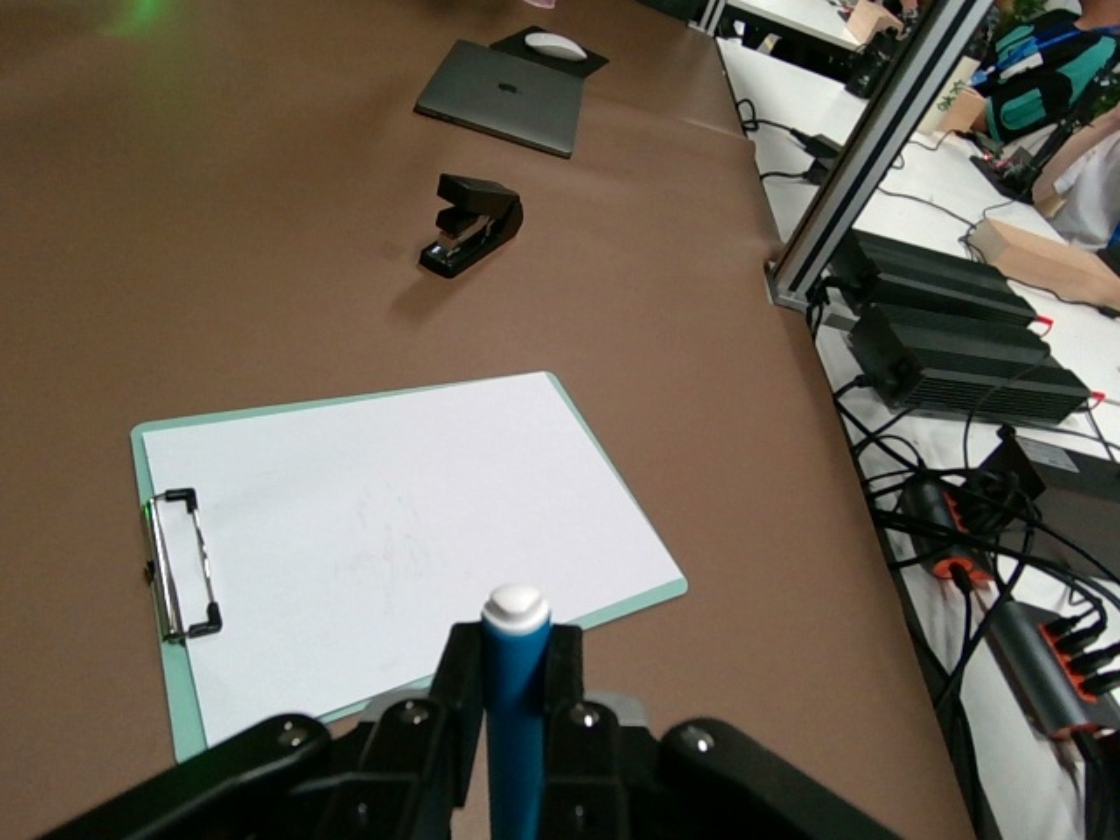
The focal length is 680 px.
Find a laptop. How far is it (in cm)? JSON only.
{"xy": [492, 91], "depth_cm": 95.5}
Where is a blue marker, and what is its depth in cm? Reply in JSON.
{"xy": [515, 613], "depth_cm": 14.3}
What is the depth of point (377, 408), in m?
0.493
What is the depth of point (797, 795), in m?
0.097
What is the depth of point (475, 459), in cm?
48.7
